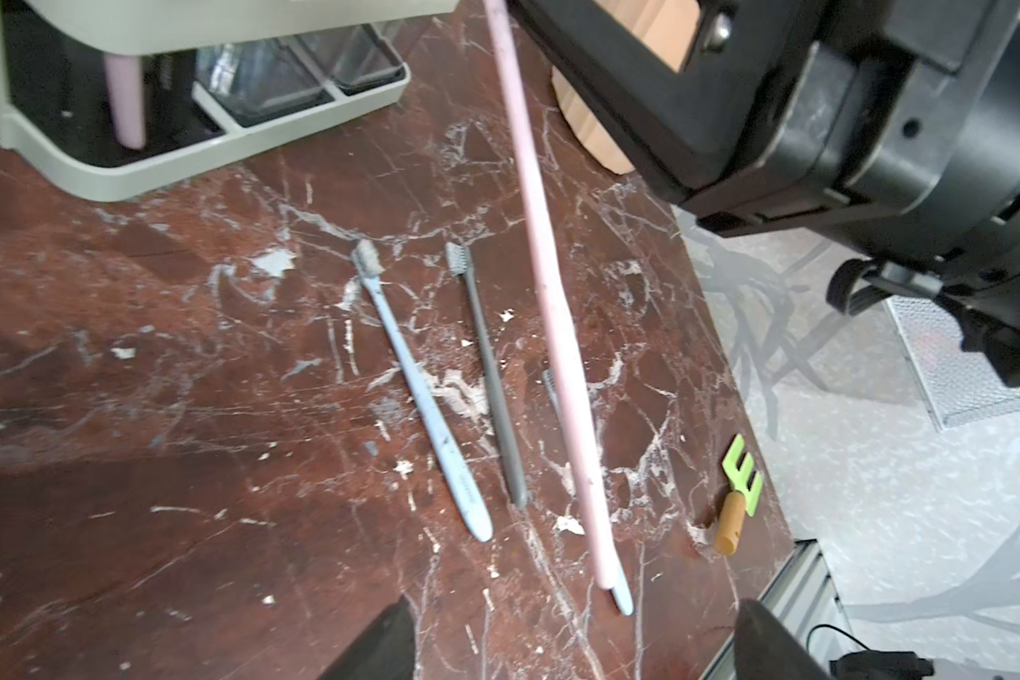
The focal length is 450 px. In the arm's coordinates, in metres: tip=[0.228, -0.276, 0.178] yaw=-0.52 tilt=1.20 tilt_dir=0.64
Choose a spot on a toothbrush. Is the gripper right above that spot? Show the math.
Toothbrush: pixel (467, 497)
Where the gripper would land: (298, 645)
Offset right in the image ~ 0.068 m
Offset up in the image ~ 0.074 m
Image right, in the arm's axes = (cos(yaw), sin(yaw)) = (cos(-0.52), sin(-0.52)) = (0.868, -0.497)
Image up, in the arm's axes = (-sin(yaw), cos(yaw)) = (0.497, 0.868)
Move = offset right * image right + offset up * image up = 0.068 * (0.868, -0.497) + 0.074 * (0.497, 0.868) = (0.096, 0.030) m
Goal = tip + move = (0.228, -0.276) + (0.096, 0.030) = (0.324, -0.246) m
Length of the move = sqrt(0.096**2 + 0.030**2) = 0.101 m
Lined up (within 0.02 m)? 0.101 >= 0.02, so no
